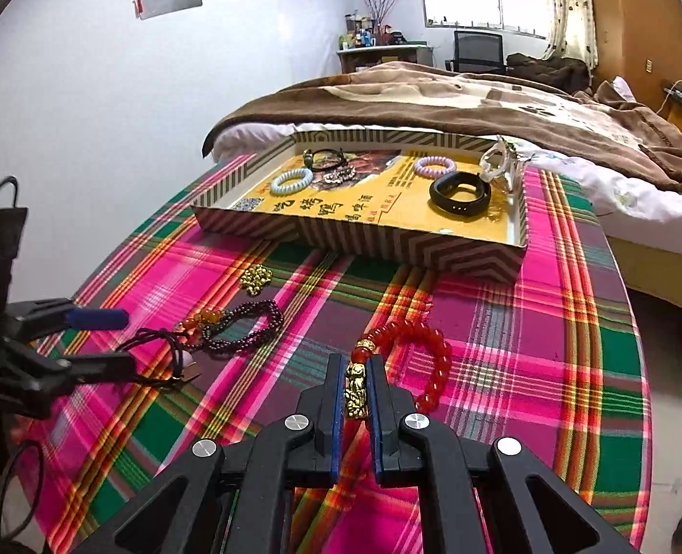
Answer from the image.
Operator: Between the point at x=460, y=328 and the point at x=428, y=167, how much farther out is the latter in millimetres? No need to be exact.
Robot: 163
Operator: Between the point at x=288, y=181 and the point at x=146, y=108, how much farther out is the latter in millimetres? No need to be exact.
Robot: 672
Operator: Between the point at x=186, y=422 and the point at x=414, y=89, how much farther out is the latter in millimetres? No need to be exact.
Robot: 741
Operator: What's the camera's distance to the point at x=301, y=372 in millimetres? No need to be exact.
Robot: 170
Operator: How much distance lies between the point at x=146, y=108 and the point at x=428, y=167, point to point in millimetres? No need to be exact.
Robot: 1427
